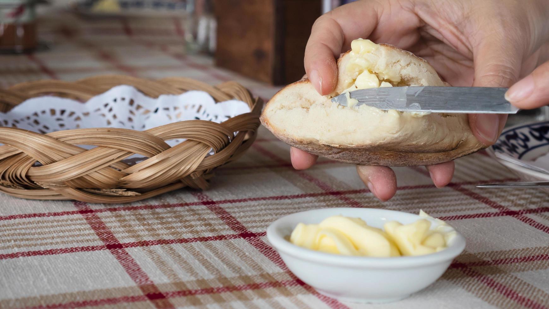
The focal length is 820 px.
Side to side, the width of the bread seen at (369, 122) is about 72 millimetres.
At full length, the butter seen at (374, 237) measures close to 81 millimetres.
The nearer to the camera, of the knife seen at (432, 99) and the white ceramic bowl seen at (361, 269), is the white ceramic bowl.
